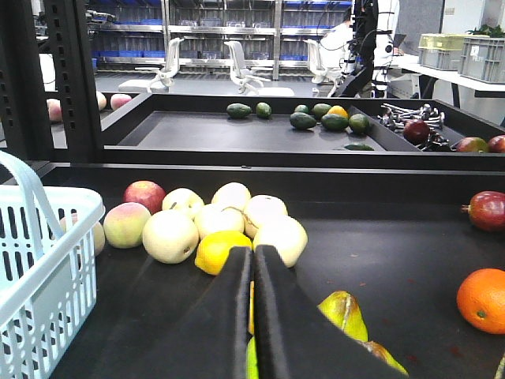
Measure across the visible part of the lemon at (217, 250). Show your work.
Actual span ≈ 8.0 cm
Edges: (197, 266), (240, 232)
Span in the image = √((240 − 197)² + (266 − 232)²) = 55 px
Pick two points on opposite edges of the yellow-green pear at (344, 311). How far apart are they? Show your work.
Actual span ≈ 5.8 cm
Edges: (329, 296), (367, 334)
Span in the image = √((367 − 329)² + (334 − 296)²) = 54 px
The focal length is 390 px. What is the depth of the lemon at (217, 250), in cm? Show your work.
Depth = focal length × actual span ÷ span in the image = 390 × 8.0 ÷ 55 = 56.7 cm
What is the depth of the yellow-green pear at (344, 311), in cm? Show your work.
Depth = focal length × actual span ÷ span in the image = 390 × 5.8 ÷ 54 = 41.9 cm
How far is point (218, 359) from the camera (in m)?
0.062
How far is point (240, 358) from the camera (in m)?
0.064
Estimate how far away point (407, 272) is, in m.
0.601
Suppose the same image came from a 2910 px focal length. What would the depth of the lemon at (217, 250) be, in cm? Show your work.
Depth = focal length × actual span ÷ span in the image = 2910 × 8.0 ÷ 55 = 423.3 cm
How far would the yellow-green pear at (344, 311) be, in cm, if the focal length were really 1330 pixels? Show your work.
Depth = focal length × actual span ÷ span in the image = 1330 × 5.8 ÷ 54 = 142.9 cm
